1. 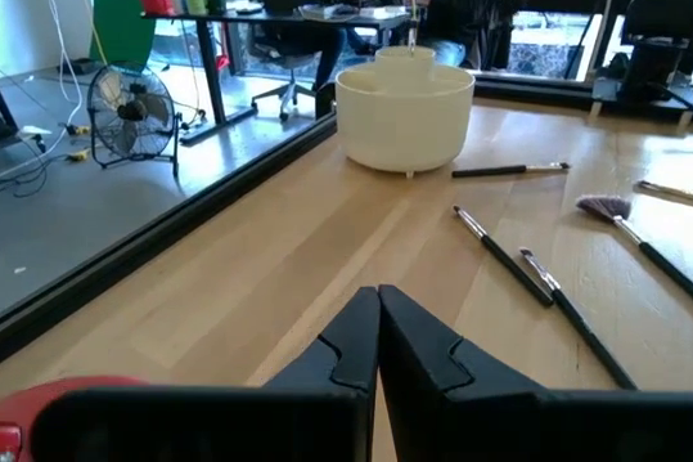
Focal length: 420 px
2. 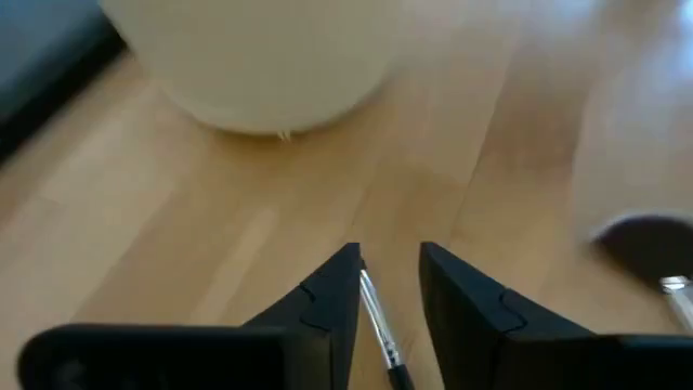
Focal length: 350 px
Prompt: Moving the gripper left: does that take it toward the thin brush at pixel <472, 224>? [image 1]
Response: No

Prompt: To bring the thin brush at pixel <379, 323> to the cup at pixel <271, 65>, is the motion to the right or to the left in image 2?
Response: Left

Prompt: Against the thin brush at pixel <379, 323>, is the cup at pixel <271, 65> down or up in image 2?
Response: Up

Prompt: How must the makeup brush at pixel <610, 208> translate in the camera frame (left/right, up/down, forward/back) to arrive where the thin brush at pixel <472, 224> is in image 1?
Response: 13 centimeters to the left, 1 centimeter down, 1 centimeter back

